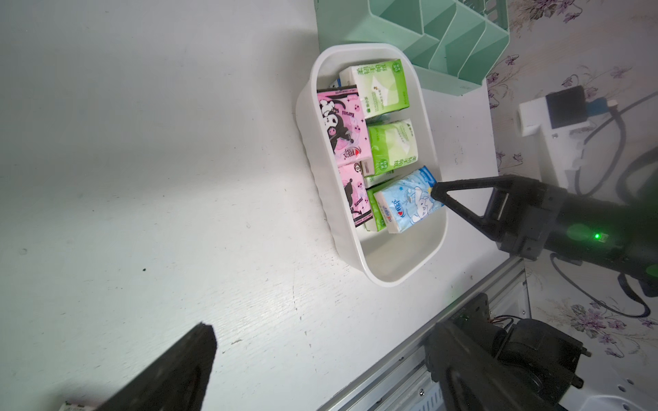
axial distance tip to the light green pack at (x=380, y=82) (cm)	23
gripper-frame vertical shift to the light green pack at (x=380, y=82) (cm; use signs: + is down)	-8
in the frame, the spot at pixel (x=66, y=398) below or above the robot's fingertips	below
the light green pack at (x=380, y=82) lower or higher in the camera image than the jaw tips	higher
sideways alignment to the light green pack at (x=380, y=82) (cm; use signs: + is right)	6
